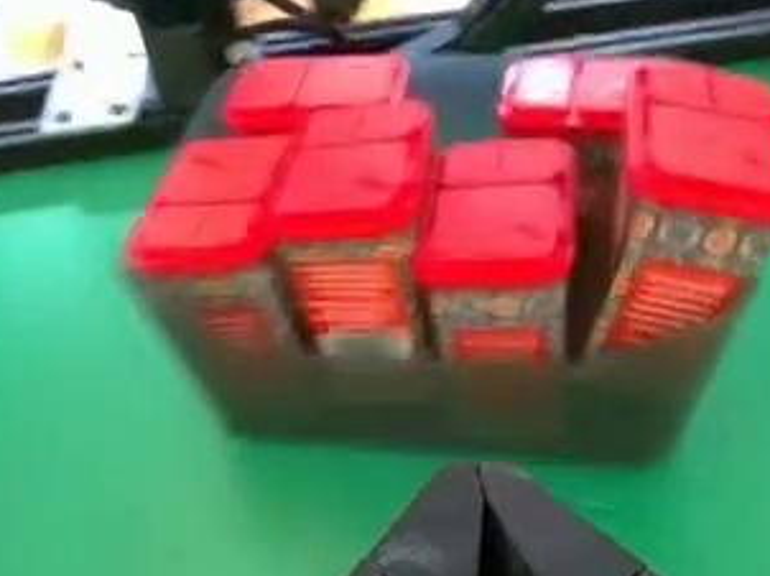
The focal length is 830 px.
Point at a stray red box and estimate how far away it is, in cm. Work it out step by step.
Location: (284, 90)
Edge pixels: (227, 98), (405, 89)
Apparent size = sqrt((405 - 227)^2 + (98 - 89)^2) = 178 px
Real size ≈ 6.5 cm
Distance from the camera = focal length * real size / apparent size = 830 * 6.5 / 178 = 30.3 cm
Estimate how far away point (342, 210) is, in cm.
23.5
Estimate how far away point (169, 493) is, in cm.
29.8
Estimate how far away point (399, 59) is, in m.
0.296
